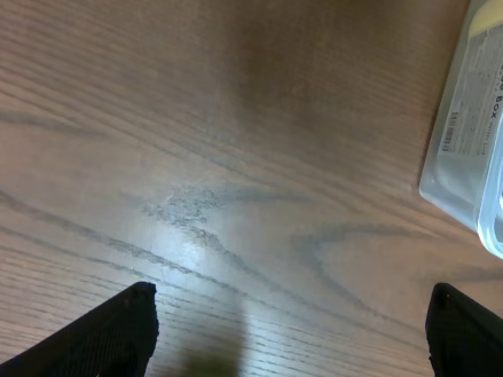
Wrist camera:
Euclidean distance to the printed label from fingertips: 6.9 inches.
